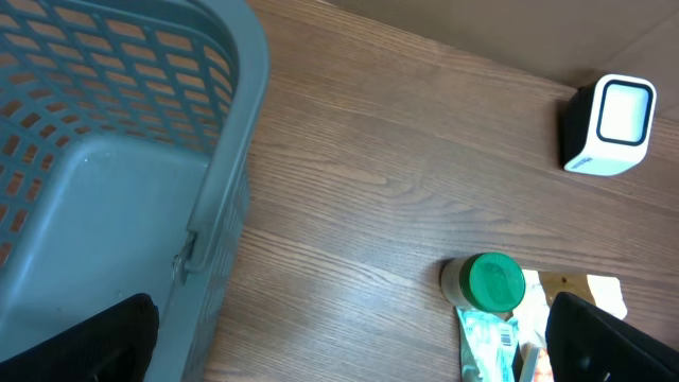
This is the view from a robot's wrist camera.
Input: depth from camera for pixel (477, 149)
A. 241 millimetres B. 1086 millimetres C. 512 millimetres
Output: C
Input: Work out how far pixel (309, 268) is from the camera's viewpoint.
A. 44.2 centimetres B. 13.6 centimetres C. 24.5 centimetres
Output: A
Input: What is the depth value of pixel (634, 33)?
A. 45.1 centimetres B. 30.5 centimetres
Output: A
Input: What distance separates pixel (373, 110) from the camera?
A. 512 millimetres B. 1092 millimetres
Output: A
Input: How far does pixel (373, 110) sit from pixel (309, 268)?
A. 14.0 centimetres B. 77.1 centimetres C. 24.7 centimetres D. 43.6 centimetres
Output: C
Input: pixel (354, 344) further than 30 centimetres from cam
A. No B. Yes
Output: B
